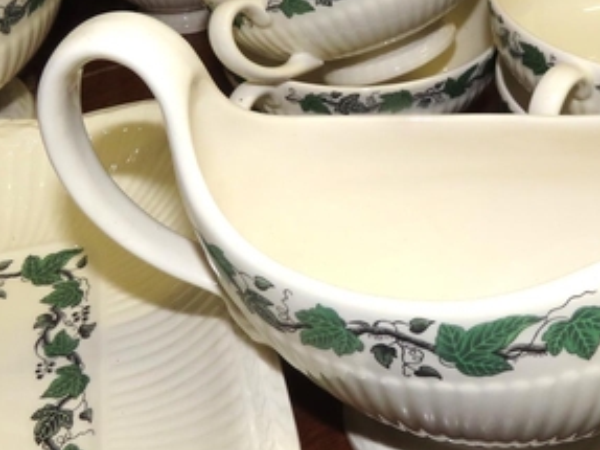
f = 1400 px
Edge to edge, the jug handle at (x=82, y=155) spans 0.04 metres.
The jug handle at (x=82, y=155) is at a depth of 0.37 metres.
